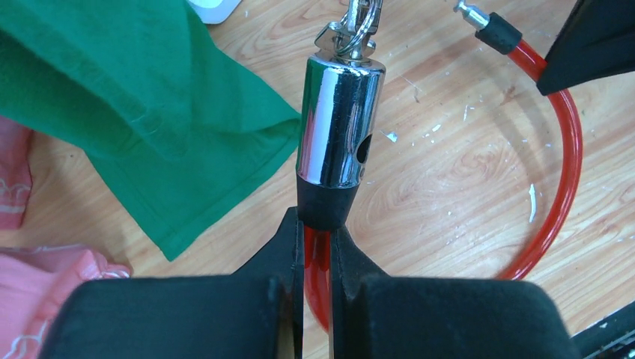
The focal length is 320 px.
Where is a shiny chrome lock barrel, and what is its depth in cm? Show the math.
Position in the image: (344, 75)
Endpoints: (303, 108), (373, 118)
Size in pixels = sqrt((373 - 303)^2 + (118 - 108)^2) = 71 px
True size: about 2.3 cm
Distance = focal length * true size / size in pixels = 320 * 2.3 / 71 = 10.4 cm
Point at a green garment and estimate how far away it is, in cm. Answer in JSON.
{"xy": [122, 82], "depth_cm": 7.8}
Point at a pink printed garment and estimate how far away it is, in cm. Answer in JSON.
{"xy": [43, 271], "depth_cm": 22.6}
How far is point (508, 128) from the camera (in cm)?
29.3
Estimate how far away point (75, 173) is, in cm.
31.6
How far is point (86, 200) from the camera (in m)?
0.312
